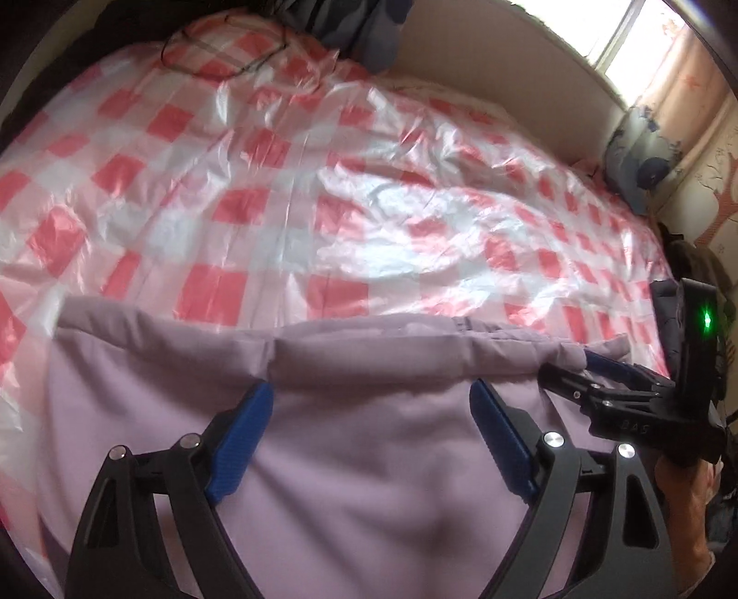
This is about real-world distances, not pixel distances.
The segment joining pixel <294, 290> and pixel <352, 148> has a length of 26.7 cm.
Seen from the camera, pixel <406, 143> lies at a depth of 41.1 cm.
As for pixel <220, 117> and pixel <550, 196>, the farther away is pixel <550, 196>.
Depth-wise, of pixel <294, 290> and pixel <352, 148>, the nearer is pixel <294, 290>.
